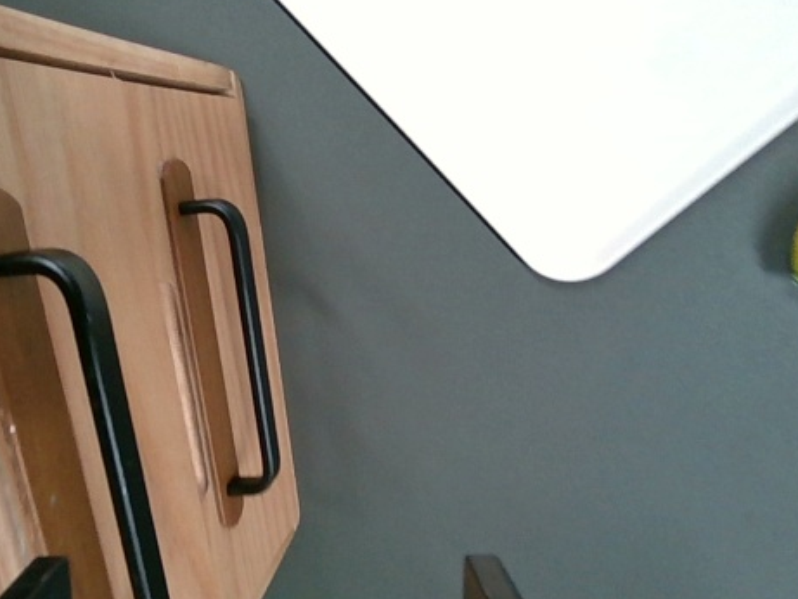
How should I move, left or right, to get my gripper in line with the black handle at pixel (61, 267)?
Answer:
That's left.
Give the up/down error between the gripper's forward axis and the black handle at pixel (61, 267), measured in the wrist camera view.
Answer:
Move 6.8 cm up.
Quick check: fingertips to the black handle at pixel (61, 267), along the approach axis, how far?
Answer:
5.8 cm more.
